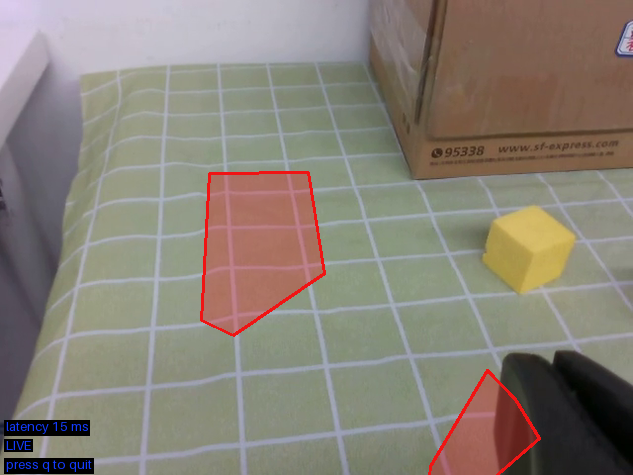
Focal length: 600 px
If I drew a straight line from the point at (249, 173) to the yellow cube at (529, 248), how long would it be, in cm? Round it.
22 centimeters
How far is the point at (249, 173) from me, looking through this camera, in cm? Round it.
47 centimeters
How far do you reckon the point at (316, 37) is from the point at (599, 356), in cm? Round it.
42 centimeters
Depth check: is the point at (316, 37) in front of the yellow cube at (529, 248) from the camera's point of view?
No
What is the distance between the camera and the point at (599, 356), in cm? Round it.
34 centimeters
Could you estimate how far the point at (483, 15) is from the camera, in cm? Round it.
37 centimeters
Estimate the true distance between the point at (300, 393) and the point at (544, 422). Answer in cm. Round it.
25 centimeters
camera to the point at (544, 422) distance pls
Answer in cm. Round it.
9 centimeters
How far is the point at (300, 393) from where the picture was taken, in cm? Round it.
32 centimeters
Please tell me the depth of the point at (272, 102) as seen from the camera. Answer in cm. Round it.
56 centimeters
